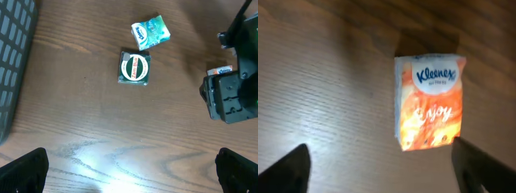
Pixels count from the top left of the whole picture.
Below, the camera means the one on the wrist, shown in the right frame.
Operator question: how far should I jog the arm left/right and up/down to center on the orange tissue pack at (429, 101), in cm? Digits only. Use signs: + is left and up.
-3.9, 0.6
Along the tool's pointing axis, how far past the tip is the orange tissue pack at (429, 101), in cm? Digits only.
4.9
